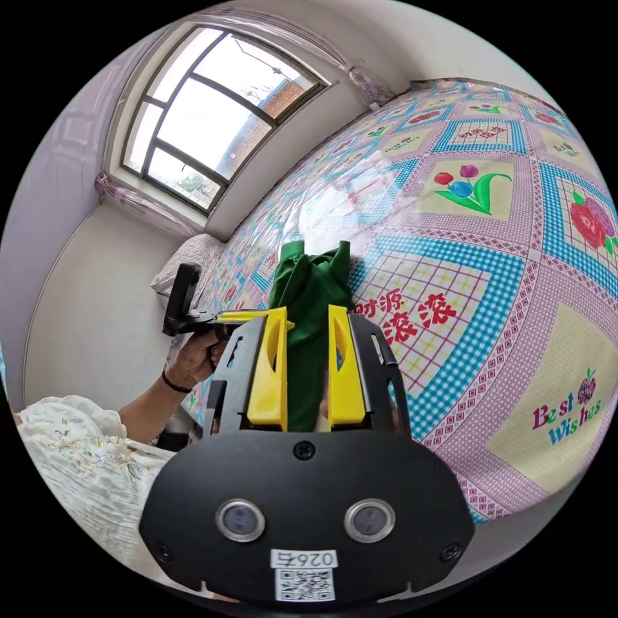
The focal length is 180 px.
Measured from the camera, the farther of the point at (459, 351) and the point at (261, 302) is the point at (261, 302).
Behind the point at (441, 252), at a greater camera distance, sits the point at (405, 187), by 11.6 cm.
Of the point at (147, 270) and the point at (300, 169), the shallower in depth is the point at (300, 169).
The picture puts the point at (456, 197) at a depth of 25.3 cm.
